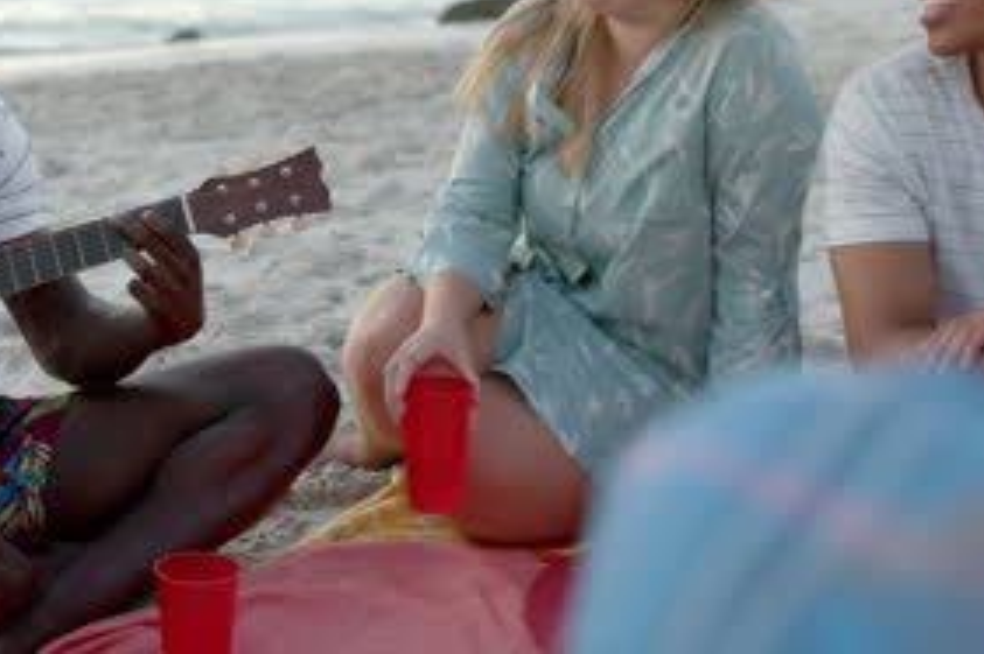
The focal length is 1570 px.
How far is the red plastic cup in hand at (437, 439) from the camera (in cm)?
263.0
